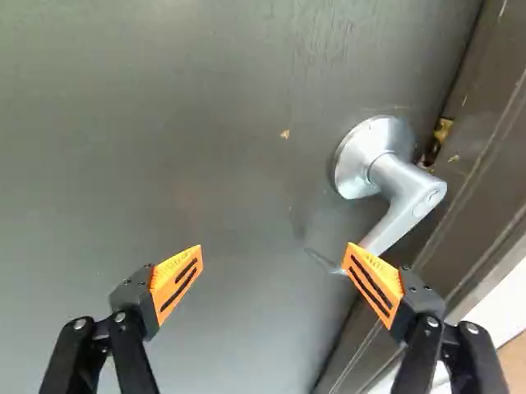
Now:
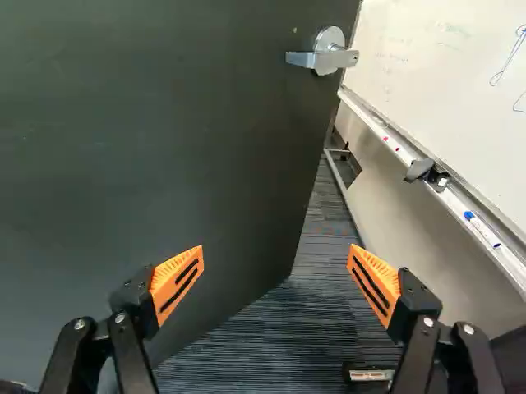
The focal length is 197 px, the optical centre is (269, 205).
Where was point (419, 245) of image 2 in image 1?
hidden
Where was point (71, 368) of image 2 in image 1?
on the gripper
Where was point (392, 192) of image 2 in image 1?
hidden
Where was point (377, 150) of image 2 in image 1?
hidden
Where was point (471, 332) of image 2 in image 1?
on the gripper
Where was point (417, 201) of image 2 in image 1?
hidden
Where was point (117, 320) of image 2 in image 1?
on the gripper
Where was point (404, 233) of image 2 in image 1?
hidden
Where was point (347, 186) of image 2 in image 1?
hidden
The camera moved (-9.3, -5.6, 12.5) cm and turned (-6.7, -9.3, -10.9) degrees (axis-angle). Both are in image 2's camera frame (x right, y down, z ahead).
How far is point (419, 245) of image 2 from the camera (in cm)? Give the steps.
Same point in image 1: hidden, so can't triangulate
Estimated depth ~ 89.8 cm
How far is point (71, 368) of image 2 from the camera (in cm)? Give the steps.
Same point in image 1: it moves with the camera, so can't triangulate
Estimated depth ~ 8.0 cm
